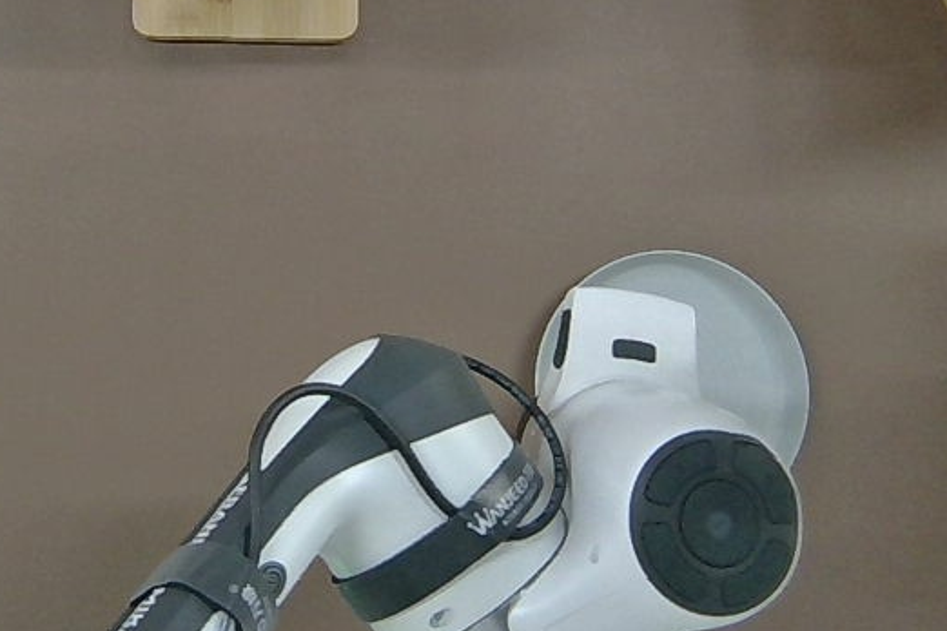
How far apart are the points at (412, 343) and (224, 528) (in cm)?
11.9
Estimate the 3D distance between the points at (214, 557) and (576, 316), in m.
0.251
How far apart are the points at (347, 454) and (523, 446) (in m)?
0.168
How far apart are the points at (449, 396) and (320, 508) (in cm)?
7.4
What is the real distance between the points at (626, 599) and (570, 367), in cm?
16.1
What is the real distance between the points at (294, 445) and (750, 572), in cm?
17.9
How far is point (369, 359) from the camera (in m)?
0.529
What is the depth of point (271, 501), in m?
0.482
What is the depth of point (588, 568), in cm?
48.4
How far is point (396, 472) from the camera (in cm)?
50.3
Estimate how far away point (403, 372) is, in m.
0.519
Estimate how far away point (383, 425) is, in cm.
50.5
